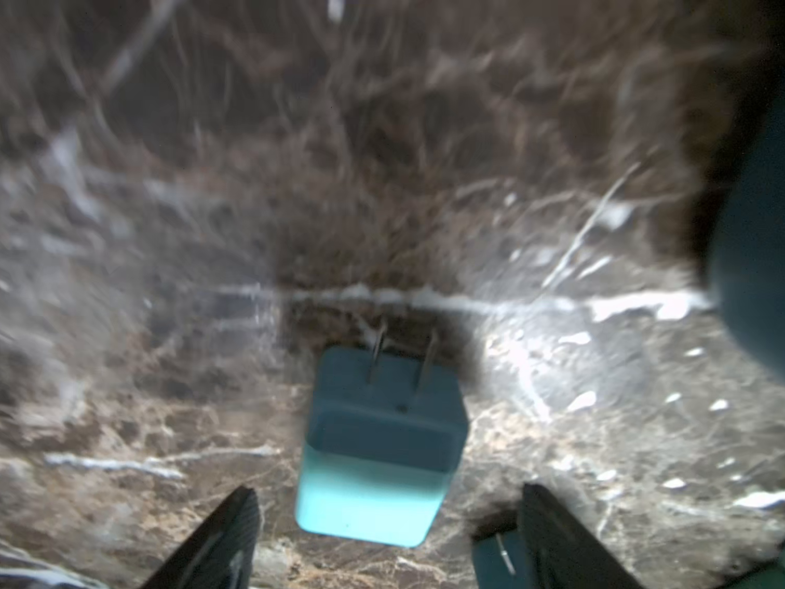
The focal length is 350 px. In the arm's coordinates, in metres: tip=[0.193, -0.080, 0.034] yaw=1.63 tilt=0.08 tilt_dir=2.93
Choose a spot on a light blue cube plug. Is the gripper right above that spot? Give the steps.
Light blue cube plug: at (387, 436)
Going straight down, the gripper lands at: (386, 502)
Offset right in the image ~ 0.000 m
Offset up in the image ~ 0.023 m
Image right, in the arm's axes = (cos(yaw), sin(yaw)) = (cos(1.63), sin(1.63)) = (-0.059, 0.998)
Image up, in the arm's axes = (-sin(yaw), cos(yaw)) = (-0.998, -0.059)
Move = offset right * image right + offset up * image up = 0.000 * (-0.059, 0.998) + 0.023 * (-0.998, -0.059) = (-0.023, -0.001) m
New position = tip + move = (0.193, -0.080) + (-0.023, -0.001) = (0.170, -0.081) m
Distance to move = sqrt((-0.023)**2 + (-0.001)**2) = 0.023 m
Lined up (within 0.02 m)? 0.023 >= 0.02, so no
